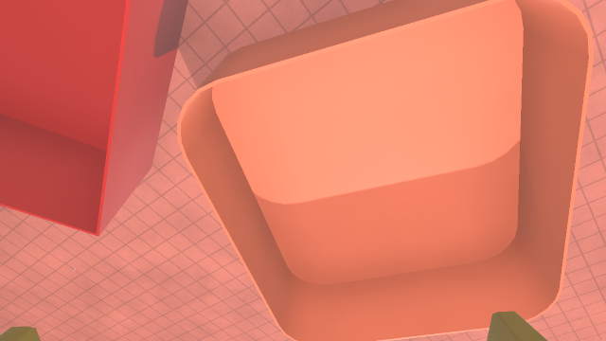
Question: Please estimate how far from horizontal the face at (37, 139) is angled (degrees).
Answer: 90°

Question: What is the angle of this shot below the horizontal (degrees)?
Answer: 57°

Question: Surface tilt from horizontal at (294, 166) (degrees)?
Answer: 0°

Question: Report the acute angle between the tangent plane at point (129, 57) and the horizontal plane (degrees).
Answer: 90°

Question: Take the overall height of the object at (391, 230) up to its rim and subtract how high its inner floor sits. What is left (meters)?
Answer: 0.06 m

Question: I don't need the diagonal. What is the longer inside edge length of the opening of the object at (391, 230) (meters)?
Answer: 0.21 m

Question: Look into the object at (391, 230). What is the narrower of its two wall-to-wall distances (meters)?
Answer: 0.19 m

